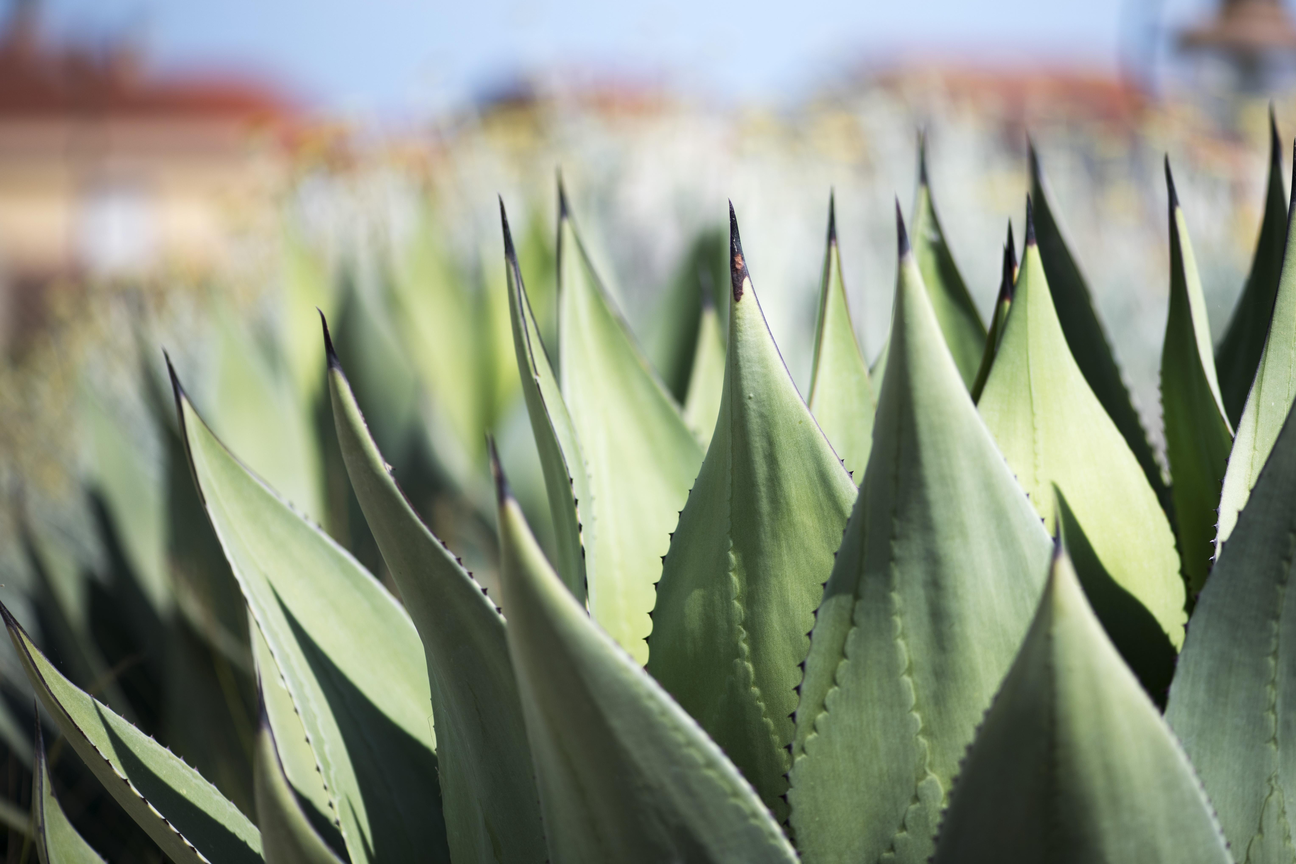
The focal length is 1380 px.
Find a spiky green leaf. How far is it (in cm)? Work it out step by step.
Pixel: (750, 555)
Edge pixels: (736, 217), (764, 799)
Size in the image = sqrt((764 - 736)**2 + (799 - 217)**2) = 583 px
Actual size ~ 24.2 cm
Distance = focal length * actual size / size in the image = 1380 * 24.2 / 583 = 57.3 cm
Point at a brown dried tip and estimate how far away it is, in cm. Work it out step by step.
Pixel: (737, 256)
Edge pixels: (729, 200), (739, 299)
Size in the image = sqrt((739 - 729)**2 + (299 - 200)**2) = 100 px
Actual size ~ 3.8 cm
Distance = focal length * actual size / size in the image = 1380 * 3.8 / 100 = 52.4 cm
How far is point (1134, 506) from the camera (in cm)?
61.9
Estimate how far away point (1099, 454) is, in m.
0.62
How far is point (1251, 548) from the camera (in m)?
0.52
